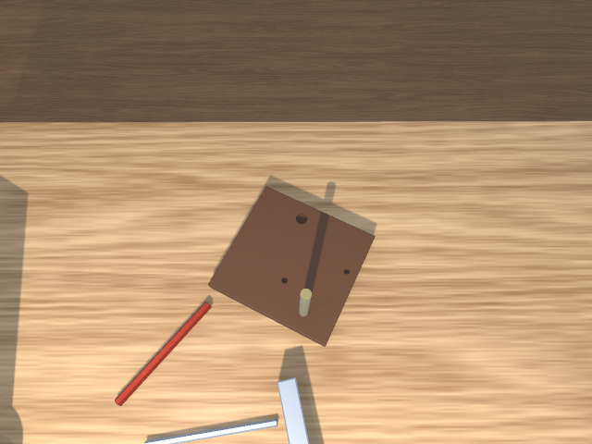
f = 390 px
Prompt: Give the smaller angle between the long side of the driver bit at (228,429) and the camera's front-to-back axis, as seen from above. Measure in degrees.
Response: 81°

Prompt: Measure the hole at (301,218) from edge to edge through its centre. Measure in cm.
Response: 0.9 centimeters

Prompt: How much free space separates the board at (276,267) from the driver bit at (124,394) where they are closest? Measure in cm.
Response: 1.0 centimeters

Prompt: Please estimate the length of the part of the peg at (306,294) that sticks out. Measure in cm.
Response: 6.3 centimeters

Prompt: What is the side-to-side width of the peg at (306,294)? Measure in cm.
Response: 0.6 centimeters

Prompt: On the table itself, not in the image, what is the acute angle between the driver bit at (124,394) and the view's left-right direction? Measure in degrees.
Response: 50°

